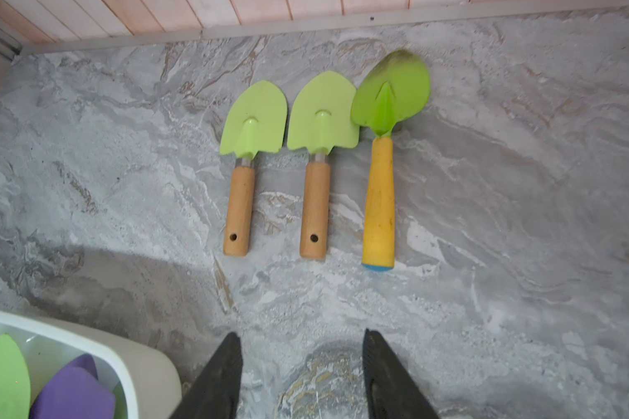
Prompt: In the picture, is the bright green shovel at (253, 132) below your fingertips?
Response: No.

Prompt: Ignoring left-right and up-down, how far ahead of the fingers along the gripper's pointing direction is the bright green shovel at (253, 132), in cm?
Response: 21.7 cm.

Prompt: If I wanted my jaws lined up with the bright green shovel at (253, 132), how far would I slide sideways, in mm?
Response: 56 mm to the left.

